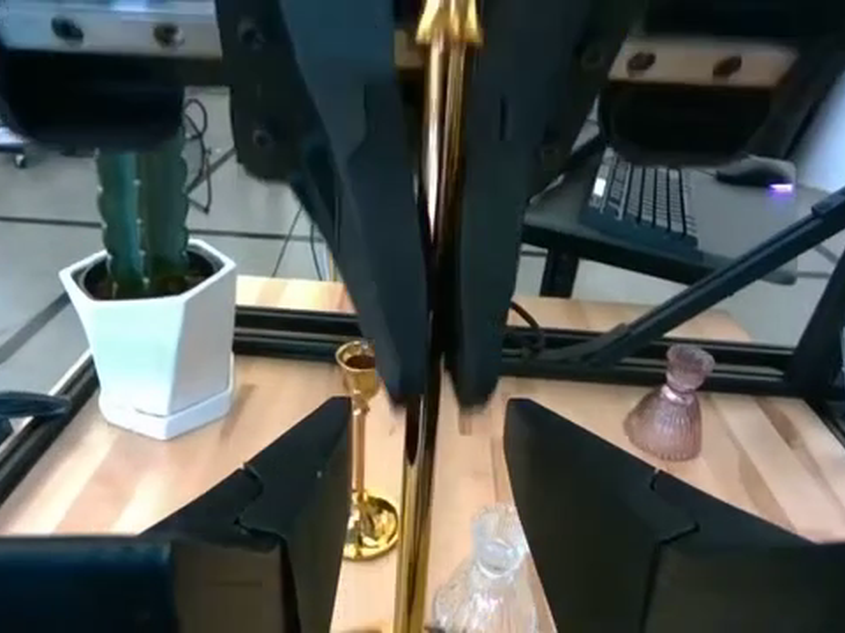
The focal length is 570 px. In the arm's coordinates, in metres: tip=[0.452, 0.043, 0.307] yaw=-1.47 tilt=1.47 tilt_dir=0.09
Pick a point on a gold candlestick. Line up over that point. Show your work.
Gold candlestick: at (372, 519)
Spot straight below the gripper: (432, 421)
Error right in the image: about -0.008 m
Error up in the image: about 0.235 m (as if seen from straight overhead; perspective puts the point's pixel below the landing spot)
Image right, in the arm's axes = (cos(yaw), sin(yaw)) = (cos(-1.47), sin(-1.47)) = (0.101, -0.995)
Image up, in the arm's axes = (-sin(yaw), cos(yaw)) = (0.995, 0.101)
Move = error right * image right + error up * image up = -0.008 * (0.101, -0.995) + 0.235 * (0.995, 0.101) = (0.233, 0.032) m
Goal = tip + move = (0.452, 0.043) + (0.233, 0.032) = (0.685, 0.075) m
Length of the move = sqrt(0.233^2 + 0.032^2) = 0.235 m
Lined up already (within 0.02 m)? 0.235 >= 0.02, so no
